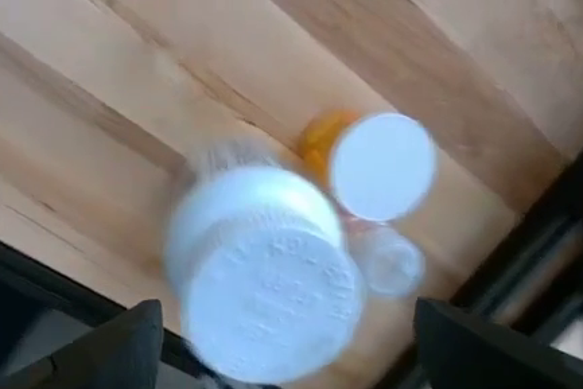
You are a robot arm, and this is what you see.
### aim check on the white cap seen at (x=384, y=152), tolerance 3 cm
no

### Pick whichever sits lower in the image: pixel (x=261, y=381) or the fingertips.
Pixel (x=261, y=381) is lower in the image.

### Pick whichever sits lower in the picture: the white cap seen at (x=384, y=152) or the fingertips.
The fingertips are lower in the picture.

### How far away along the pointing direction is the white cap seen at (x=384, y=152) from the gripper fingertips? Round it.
Estimated 3 in.

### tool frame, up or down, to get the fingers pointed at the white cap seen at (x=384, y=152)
Move the gripper up.

